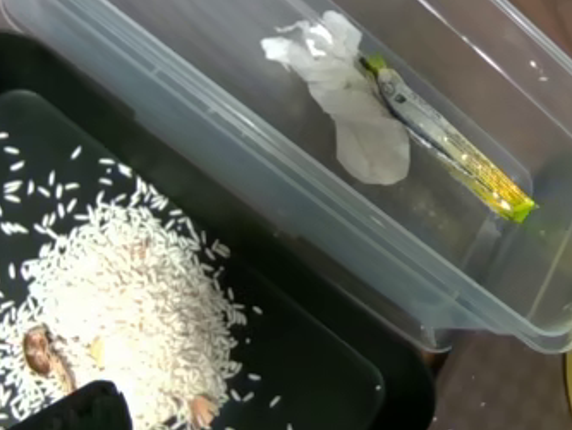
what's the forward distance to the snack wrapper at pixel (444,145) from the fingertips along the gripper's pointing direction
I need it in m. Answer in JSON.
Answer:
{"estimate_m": 0.225}
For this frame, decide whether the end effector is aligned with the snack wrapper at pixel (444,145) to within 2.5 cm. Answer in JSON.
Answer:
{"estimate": false}
